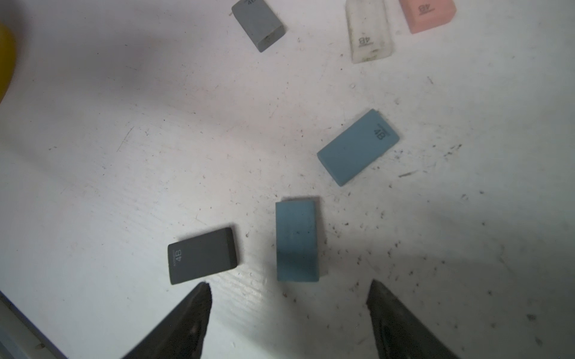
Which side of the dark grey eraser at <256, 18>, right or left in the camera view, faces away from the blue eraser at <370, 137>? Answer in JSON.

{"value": "left"}

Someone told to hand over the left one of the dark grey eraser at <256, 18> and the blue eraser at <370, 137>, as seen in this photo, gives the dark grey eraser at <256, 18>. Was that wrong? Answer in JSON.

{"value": "no"}

